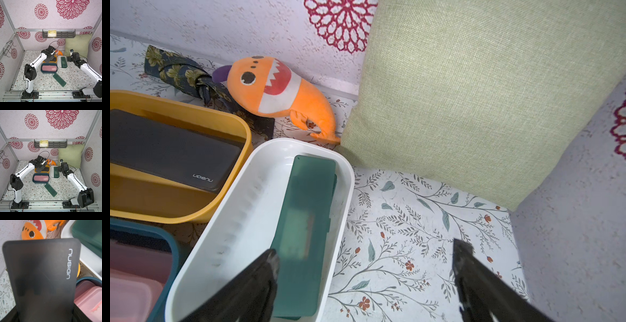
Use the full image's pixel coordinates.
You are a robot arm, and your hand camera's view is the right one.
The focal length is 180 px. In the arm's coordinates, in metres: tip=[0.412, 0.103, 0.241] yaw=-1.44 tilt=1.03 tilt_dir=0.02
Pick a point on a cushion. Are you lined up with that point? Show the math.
Cushion: pixel (473, 97)
Where the gripper would land if it went straight down: (338, 272)
Error right in the picture ≈ 0.155 m
Error up in the picture ≈ 0.192 m
Picture right, in the arm's axes = (cos(yaw), sin(yaw)) = (cos(-1.44), sin(-1.44)) = (0.130, -0.991)
Picture up, in the arm's axes = (-sin(yaw), cos(yaw)) = (0.991, 0.130)
Move = error right · picture right + error up · picture up = 0.155 · (0.130, -0.991) + 0.192 · (0.991, 0.130) = (0.210, -0.129) m
New position = tip + move = (0.412, 0.103) + (0.210, -0.129) = (0.622, -0.026) m
Distance to move = √(0.210² + (-0.129)²) = 0.246 m
Lined up (within 0.02 m)? 0.246 ≥ 0.02, so no
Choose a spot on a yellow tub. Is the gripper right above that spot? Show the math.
Yellow tub: pixel (179, 110)
Where the gripper would land if it went straight down: (338, 272)
Error right in the picture ≈ -0.286 m
Error up in the picture ≈ 0.209 m
Picture right, in the arm's axes = (cos(yaw), sin(yaw)) = (cos(-1.44), sin(-1.44)) = (0.130, -0.991)
Picture up, in the arm's axes = (-sin(yaw), cos(yaw)) = (0.991, 0.130)
Move = error right · picture right + error up · picture up = -0.286 · (0.130, -0.991) + 0.209 · (0.991, 0.130) = (0.170, 0.311) m
New position = tip + move = (0.412, 0.103) + (0.170, 0.311) = (0.582, 0.414) m
Distance to move = √(0.170² + 0.311²) = 0.354 m
Lined up (within 0.02 m)? 0.354 ≥ 0.02, so no
